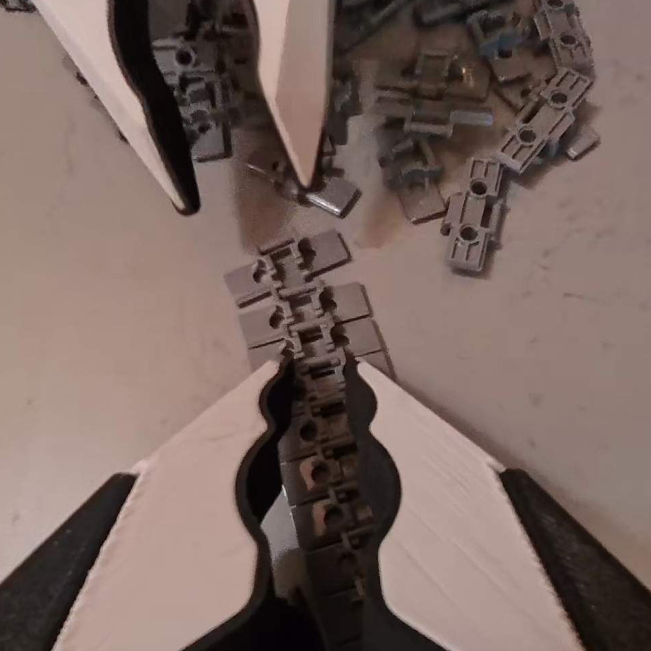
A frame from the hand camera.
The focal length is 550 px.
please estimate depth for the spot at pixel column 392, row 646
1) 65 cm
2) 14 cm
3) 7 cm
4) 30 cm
3
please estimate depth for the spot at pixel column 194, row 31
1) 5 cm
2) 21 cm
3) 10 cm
2
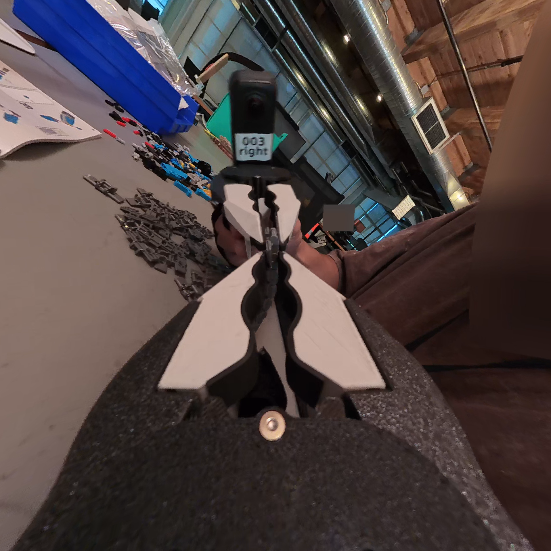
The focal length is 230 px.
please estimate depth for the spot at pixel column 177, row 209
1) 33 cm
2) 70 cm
1
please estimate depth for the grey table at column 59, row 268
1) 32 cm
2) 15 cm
2
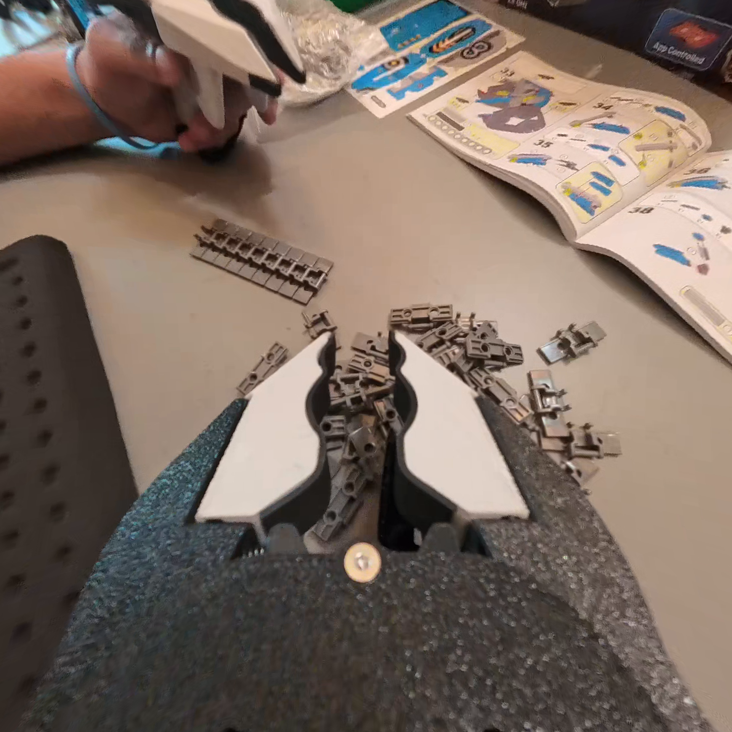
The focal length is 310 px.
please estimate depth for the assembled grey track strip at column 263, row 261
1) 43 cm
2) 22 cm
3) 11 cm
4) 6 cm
2
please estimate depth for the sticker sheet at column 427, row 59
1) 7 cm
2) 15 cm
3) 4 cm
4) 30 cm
4
